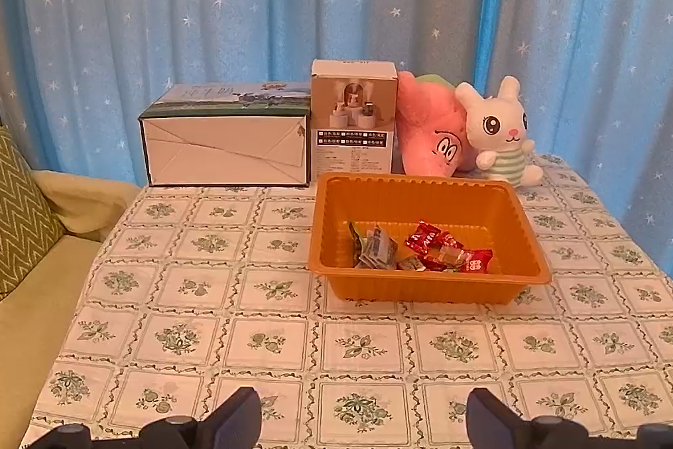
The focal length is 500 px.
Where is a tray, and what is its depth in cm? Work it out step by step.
Location: (530, 247)
Endpoints: (311, 235), (538, 244)
Size in pixels = √((538 - 311)² + (244 - 235)²) = 227 px
True size ≈ 27.6 cm
Depth = focal length · true size / size in pixels = 500 · 27.6 / 227 = 60.8 cm
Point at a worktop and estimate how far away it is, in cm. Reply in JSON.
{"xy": [377, 347], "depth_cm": 52.8}
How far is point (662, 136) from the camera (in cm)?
93.5
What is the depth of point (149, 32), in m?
1.01
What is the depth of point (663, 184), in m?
0.98
